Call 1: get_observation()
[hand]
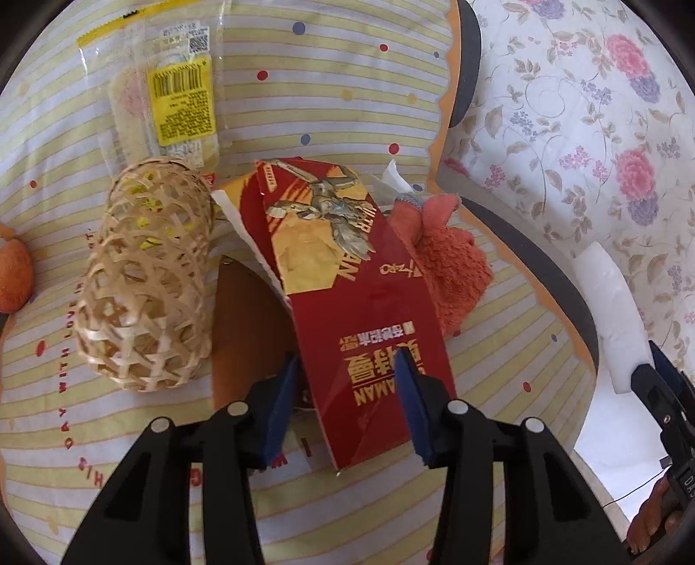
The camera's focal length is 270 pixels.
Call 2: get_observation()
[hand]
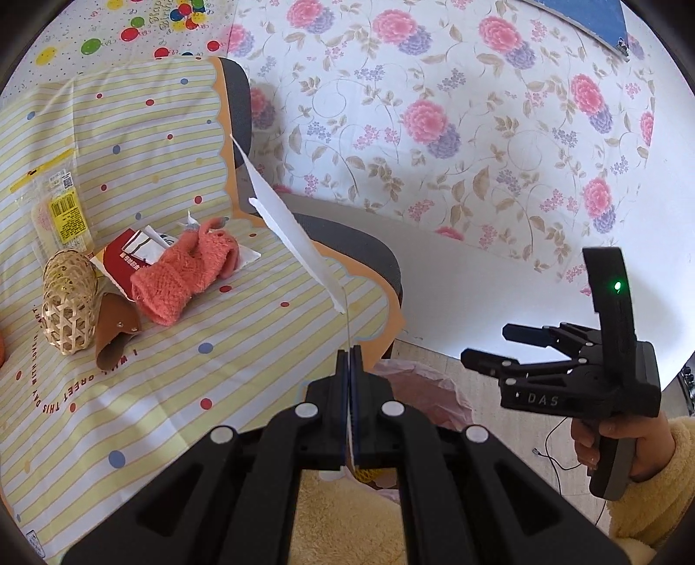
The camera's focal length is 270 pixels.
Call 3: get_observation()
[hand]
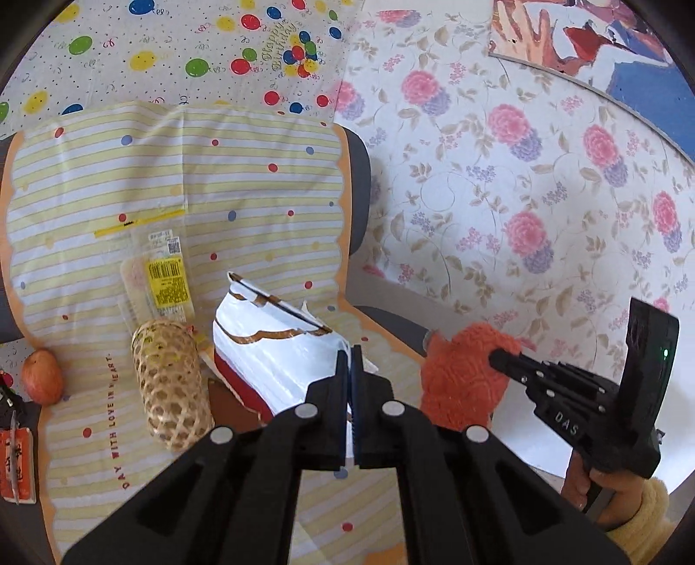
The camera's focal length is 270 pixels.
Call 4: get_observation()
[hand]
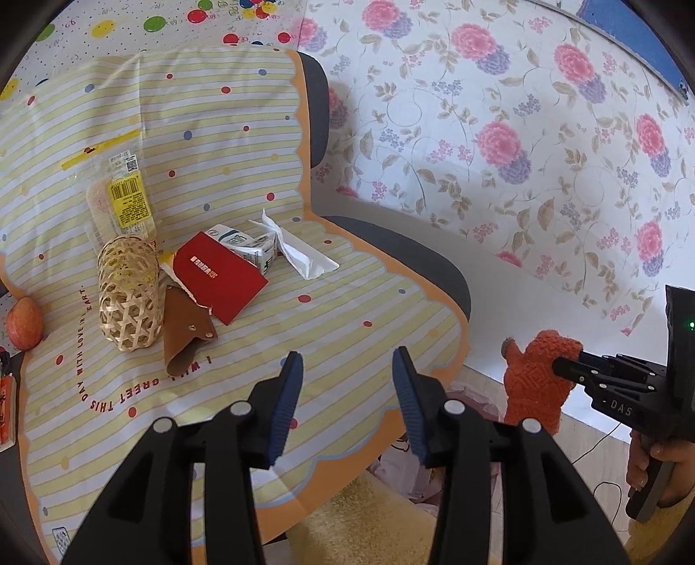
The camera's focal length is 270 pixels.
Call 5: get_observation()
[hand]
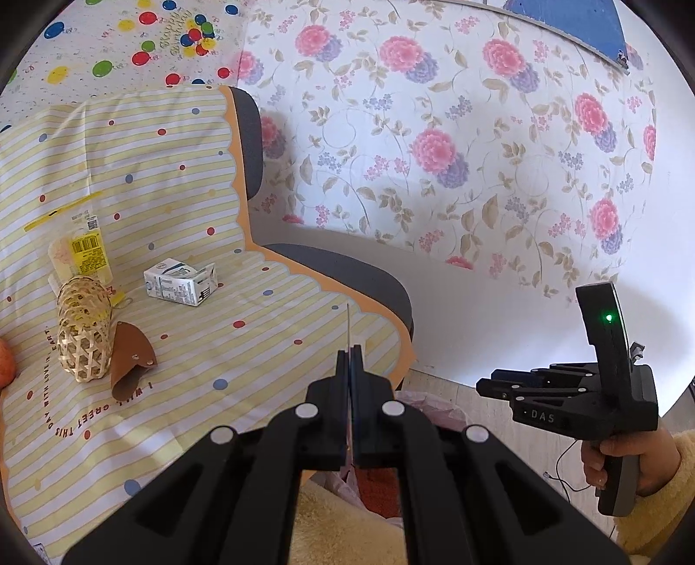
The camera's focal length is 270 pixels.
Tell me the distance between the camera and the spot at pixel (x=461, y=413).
The distance between the lens and the spot at pixel (x=461, y=413) is 42.5 cm.

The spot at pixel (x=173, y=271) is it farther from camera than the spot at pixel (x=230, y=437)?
Yep.

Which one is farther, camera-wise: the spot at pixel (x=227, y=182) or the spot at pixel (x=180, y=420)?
Of the spot at pixel (x=227, y=182) and the spot at pixel (x=180, y=420), the more remote from the camera is the spot at pixel (x=227, y=182).

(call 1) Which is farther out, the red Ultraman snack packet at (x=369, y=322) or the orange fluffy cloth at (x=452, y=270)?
Out of the red Ultraman snack packet at (x=369, y=322) and the orange fluffy cloth at (x=452, y=270), the one further from the camera is the orange fluffy cloth.

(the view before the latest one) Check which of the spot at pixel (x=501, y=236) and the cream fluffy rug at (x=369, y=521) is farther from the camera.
Between the cream fluffy rug at (x=369, y=521) and the spot at pixel (x=501, y=236), the one that lies farther from the camera is the spot at pixel (x=501, y=236).

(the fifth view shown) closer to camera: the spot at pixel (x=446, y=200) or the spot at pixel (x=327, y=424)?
Looking at the spot at pixel (x=446, y=200) and the spot at pixel (x=327, y=424), the camera sits closer to the spot at pixel (x=327, y=424).

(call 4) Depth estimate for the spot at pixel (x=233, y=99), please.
The spot at pixel (x=233, y=99) sits 30.9 cm from the camera.

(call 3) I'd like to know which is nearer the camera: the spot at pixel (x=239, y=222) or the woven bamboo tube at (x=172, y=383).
In the depth comparison of the spot at pixel (x=239, y=222) and the woven bamboo tube at (x=172, y=383), the closer one is the woven bamboo tube at (x=172, y=383).

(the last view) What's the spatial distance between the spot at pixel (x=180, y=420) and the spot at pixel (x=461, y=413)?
The real-world distance between the spot at pixel (x=180, y=420) and the spot at pixel (x=461, y=413) is approximately 44.7 cm.

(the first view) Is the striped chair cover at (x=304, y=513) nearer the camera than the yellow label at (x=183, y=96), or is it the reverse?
Out of the striped chair cover at (x=304, y=513) and the yellow label at (x=183, y=96), closest to the camera is the striped chair cover.

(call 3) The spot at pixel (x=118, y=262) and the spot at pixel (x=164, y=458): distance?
The vector from the spot at pixel (x=118, y=262) to the spot at pixel (x=164, y=458) has a length of 22.0 cm.

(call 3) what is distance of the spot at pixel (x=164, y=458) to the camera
The depth of the spot at pixel (x=164, y=458) is 17.8 cm.

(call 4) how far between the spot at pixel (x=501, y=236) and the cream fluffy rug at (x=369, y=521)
The distance of the spot at pixel (x=501, y=236) from the cream fluffy rug at (x=369, y=521) is about 65.6 cm.

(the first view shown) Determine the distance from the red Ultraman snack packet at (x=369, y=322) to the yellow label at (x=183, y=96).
The estimated distance from the yellow label at (x=183, y=96) to the red Ultraman snack packet at (x=369, y=322) is 20.2 cm.

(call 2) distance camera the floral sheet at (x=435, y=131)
The distance between the lens and the floral sheet at (x=435, y=131) is 52.0 cm.

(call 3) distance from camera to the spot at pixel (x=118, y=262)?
In camera coordinates, the spot at pixel (x=118, y=262) has a depth of 22.5 cm.

